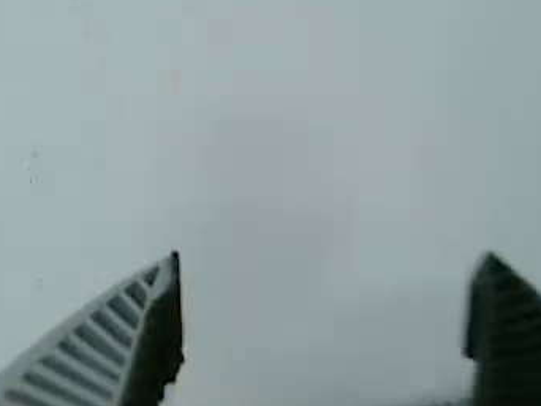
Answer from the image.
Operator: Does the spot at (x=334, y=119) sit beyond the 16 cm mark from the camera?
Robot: Yes
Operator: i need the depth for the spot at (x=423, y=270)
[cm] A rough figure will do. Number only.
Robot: 38
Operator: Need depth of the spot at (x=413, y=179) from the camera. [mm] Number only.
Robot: 338
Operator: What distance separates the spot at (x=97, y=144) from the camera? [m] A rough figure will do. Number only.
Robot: 0.29
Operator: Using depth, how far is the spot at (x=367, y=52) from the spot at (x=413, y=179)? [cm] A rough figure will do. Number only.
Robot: 7
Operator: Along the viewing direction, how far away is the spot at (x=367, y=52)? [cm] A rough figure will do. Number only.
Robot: 29
